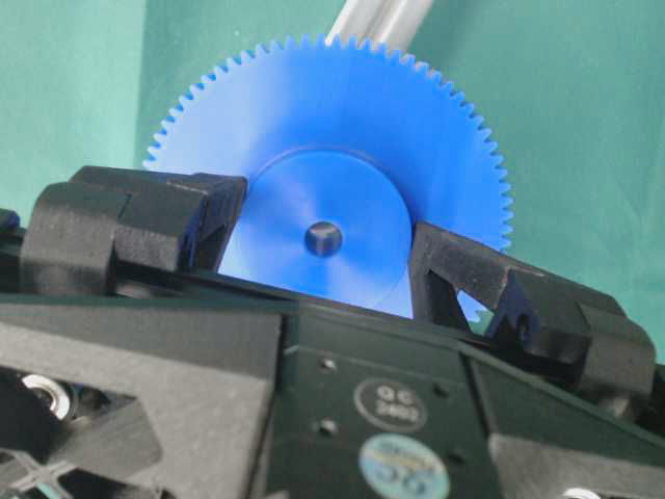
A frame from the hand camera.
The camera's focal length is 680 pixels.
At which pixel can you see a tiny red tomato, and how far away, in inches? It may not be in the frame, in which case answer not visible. not visible
Looking at this photo, what's the depth of pixel x=208, y=18? Approximately 10.3 in.
Distance of pixel x=634, y=113 from the lens? Estimated at 11.0 in.
